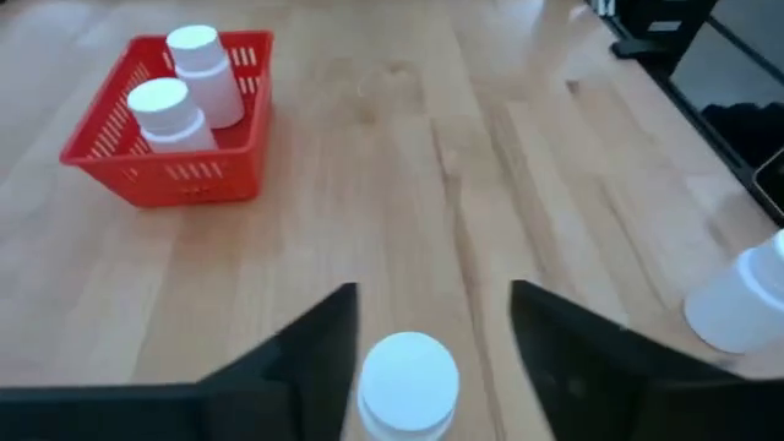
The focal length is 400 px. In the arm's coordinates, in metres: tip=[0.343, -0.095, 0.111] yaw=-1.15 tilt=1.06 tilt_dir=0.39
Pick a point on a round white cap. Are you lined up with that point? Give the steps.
Round white cap: at (408, 382)
Spot straight below the gripper: (416, 362)
Offset right in the image ≈ -0.003 m
Offset up in the image ≈ -0.007 m
Image right, in the arm's axes = (cos(yaw), sin(yaw)) = (cos(-1.15), sin(-1.15)) = (0.408, -0.913)
Image up, in the arm's axes = (-sin(yaw), cos(yaw)) = (0.913, 0.408)
Move = offset right · image right + offset up · image up = -0.003 · (0.408, -0.913) + (-0.007) · (0.913, 0.408) = (-0.008, 0.000) m
Goal = tip + move = (0.343, -0.095) + (-0.008, 0.000) = (0.335, -0.095) m
Distance to move = √((-0.008)² + 0.000²) = 0.008 m
Lined up (within 0.02 m)? 0.008 < 0.02, so yes
